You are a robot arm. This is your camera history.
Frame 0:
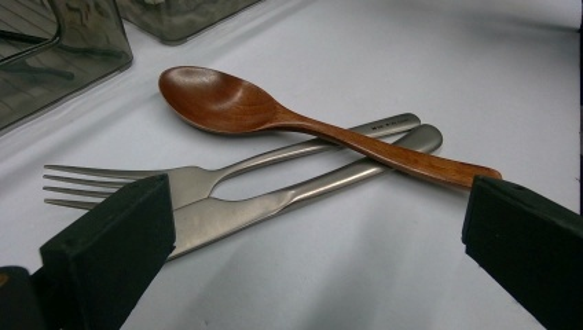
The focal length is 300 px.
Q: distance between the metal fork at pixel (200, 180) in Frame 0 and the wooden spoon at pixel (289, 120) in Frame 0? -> About 5.5 cm.
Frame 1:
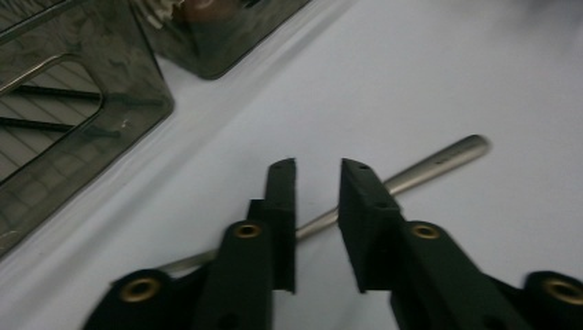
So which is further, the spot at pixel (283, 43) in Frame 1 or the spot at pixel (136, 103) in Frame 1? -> The spot at pixel (283, 43) in Frame 1.
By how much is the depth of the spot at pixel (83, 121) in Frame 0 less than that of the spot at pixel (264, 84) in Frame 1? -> 3.7 cm.
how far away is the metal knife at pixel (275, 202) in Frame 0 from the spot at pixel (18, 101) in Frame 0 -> About 13.4 cm.
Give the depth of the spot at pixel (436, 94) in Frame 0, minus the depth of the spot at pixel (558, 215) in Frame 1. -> 6.9 cm.
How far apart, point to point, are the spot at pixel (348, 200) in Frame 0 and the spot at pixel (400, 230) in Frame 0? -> About 2.8 cm.
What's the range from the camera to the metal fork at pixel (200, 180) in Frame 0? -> About 14.3 cm.
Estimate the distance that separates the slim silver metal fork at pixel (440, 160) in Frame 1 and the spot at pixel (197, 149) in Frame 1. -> About 13.2 cm.
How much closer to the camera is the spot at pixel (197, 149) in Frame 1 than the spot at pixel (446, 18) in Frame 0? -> 12.4 cm.
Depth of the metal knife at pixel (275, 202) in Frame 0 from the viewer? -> About 13.9 cm.
